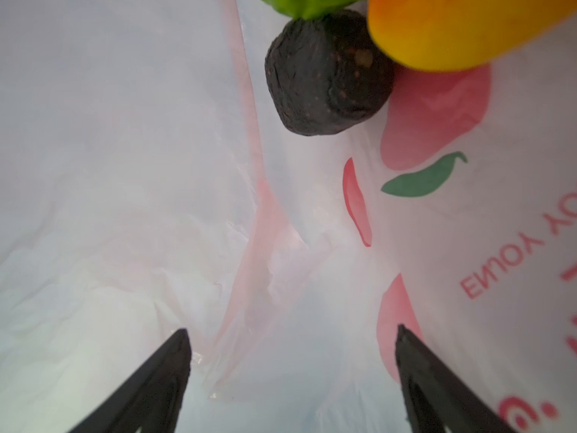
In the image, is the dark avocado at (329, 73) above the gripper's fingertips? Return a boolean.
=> True.
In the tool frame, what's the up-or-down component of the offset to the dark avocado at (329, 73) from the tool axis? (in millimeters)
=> That's 85 mm up, gripper frame.
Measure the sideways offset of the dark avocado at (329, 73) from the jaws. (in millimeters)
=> Just about 15 mm right.
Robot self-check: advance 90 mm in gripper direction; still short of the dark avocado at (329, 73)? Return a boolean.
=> false
